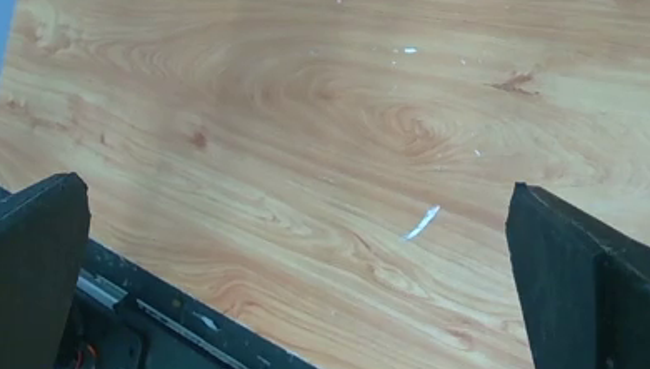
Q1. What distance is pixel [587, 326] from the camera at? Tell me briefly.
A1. The z-distance from the camera to pixel [587, 326] is 4.1 inches.

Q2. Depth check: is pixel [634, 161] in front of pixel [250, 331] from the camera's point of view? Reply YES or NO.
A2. YES

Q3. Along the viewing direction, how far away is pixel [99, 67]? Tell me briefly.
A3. Pixel [99, 67] is at a depth of 25.7 inches.

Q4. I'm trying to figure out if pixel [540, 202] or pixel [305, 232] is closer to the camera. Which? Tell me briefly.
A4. Comparing how far pixel [540, 202] and pixel [305, 232] are from the camera, the nearer is pixel [540, 202].

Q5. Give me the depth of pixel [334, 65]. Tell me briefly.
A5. In this image, the depth of pixel [334, 65] is roughly 18.7 inches.

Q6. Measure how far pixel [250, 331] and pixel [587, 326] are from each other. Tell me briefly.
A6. Taking depth into account, pixel [250, 331] and pixel [587, 326] are 17.0 inches apart.

